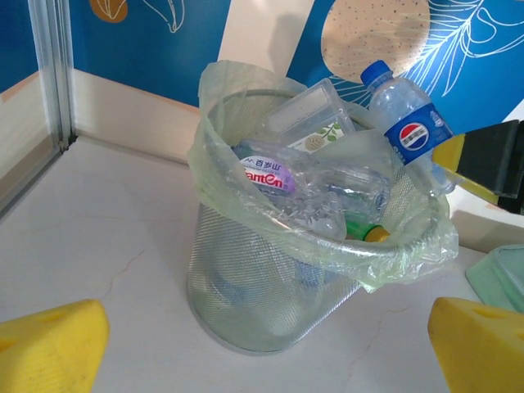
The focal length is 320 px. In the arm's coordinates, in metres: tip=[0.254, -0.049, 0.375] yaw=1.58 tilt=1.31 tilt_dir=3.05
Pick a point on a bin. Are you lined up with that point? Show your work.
Bin: at (270, 287)
Spot straight below the gripper: below the picture
Gap right in the picture: about 0.065 m
Gap up in the picture: about 0.131 m
Picture right, in the arm's axes = (cos(yaw), sin(yaw)) = (cos(1.58), sin(1.58)) = (-0.009, 1.000)
Picture up, in the arm's axes = (-sin(yaw), cos(yaw)) = (-1.000, -0.009)
Move = gap right * picture right + gap up * picture up = 0.065 * (-0.009, 1.000) + 0.131 * (-1.000, -0.009) = (-0.132, 0.064) m
Target = tip + move = (0.254, -0.049) + (-0.132, 0.064) = (0.122, 0.015) m
Length of the move = sqrt((-0.132)^2 + 0.064^2) = 0.147 m
Lined up (within 0.02 m)? 0.147 >= 0.02, so no
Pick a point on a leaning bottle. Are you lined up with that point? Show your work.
Leaning bottle: at (411, 134)
Spot straight below the gripper: below the picture
Gap right in the picture: about 0.167 m
Gap up in the picture: about 0.236 m
Picture right, in the arm's axes = (cos(yaw), sin(yaw)) = (cos(1.58), sin(1.58)) = (-0.009, 1.000)
Picture up, in the arm's axes = (-sin(yaw), cos(yaw)) = (-1.000, -0.009)
Move = gap right * picture right + gap up * picture up = 0.167 * (-0.009, 1.000) + 0.236 * (-1.000, -0.009) = (-0.238, 0.165) m
Target = tip + move = (0.254, -0.049) + (-0.238, 0.165) = (0.016, 0.116) m
Length of the move = sqrt((-0.238)^2 + 0.165^2) = 0.290 m
Lined up (within 0.02 m)? 0.290 >= 0.02, so no
